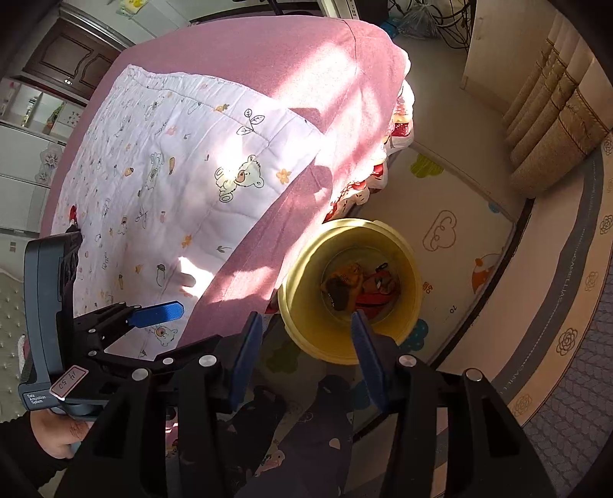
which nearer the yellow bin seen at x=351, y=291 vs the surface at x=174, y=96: the surface at x=174, y=96
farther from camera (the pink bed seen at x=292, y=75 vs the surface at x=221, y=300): the surface at x=221, y=300
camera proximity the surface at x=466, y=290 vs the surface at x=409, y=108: the surface at x=409, y=108
